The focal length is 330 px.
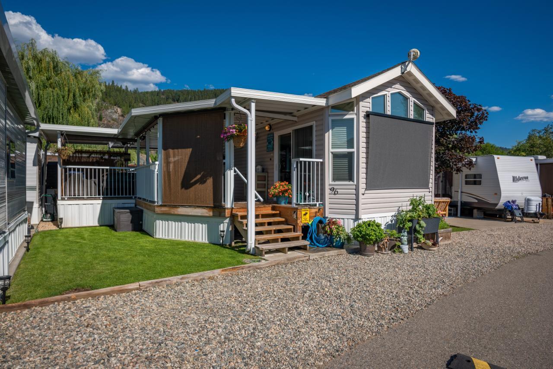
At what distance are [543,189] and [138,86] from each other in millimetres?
76779

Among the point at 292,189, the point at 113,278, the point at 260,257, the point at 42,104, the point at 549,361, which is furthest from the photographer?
the point at 42,104

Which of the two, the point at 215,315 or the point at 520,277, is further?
the point at 520,277

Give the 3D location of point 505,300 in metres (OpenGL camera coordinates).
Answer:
(2.93, -1.49, -4.17)

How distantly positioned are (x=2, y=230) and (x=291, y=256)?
4.43 m

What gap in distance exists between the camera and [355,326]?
11.0 feet

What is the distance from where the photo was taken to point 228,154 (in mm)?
7004

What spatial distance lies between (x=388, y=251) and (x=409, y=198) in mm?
1898

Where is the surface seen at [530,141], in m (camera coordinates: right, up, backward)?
(23.46, 3.97, -30.11)

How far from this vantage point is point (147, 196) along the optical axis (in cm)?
832

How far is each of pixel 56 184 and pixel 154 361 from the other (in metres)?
13.0

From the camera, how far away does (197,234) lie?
7414mm

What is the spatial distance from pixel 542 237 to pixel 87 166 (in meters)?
13.1

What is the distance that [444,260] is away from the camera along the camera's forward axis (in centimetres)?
636

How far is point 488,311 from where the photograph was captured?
380cm

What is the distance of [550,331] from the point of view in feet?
10.7

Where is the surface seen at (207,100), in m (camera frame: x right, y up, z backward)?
(-1.52, 1.85, -7.17)

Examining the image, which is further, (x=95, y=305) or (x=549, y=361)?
(x=95, y=305)

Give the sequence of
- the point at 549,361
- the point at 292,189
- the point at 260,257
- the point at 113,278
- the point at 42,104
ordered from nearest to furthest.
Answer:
the point at 549,361 → the point at 113,278 → the point at 260,257 → the point at 292,189 → the point at 42,104

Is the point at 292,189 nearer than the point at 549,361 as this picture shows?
No

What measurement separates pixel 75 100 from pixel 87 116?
0.87 m

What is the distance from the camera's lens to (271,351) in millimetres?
2814

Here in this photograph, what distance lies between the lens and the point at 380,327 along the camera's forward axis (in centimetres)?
336
